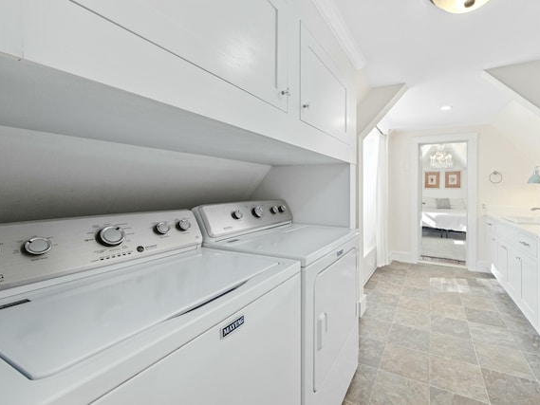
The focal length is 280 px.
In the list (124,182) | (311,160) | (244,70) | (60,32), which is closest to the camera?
(60,32)

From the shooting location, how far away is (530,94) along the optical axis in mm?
2233

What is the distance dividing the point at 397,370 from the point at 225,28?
228 centimetres

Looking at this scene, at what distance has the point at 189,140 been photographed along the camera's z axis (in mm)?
1059

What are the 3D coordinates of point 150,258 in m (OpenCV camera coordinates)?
(-0.46, 0.21, 1.06)

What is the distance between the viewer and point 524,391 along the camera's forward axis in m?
1.74

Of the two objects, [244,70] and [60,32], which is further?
[244,70]

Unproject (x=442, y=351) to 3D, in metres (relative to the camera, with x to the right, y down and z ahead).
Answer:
(1.34, 1.16, 2.17)

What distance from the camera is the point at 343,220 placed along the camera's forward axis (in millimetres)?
1855

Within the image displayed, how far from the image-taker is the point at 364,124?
2706 millimetres

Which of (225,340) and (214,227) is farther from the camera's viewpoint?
(214,227)

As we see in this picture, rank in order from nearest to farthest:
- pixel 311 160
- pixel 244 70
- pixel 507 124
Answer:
pixel 244 70 < pixel 311 160 < pixel 507 124

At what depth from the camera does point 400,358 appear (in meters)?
2.08

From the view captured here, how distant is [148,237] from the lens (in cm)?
110

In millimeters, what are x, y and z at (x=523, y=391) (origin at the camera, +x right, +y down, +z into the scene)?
(1585, 1182, 1744)

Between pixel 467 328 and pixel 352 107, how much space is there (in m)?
2.24

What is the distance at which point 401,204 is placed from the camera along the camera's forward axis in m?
4.72

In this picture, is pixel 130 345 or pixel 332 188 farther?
pixel 332 188

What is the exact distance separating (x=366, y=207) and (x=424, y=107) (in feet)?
4.54

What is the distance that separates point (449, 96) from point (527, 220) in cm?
179

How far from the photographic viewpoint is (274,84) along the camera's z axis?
1012 mm

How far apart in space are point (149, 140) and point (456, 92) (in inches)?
122

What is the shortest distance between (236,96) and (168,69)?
0.78ft
